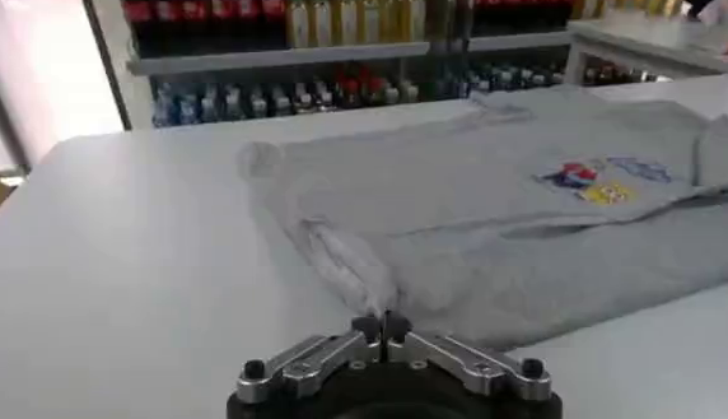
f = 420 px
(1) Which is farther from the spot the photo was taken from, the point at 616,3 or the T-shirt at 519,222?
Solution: the point at 616,3
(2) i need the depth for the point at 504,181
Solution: 16.5 inches
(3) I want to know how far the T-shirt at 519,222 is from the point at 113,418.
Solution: 12.1 inches
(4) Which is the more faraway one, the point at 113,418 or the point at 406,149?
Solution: the point at 406,149
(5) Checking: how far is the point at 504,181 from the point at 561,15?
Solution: 51.5 inches
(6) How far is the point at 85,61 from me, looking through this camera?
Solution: 64.9 inches
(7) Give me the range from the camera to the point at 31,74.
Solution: 63.8 inches
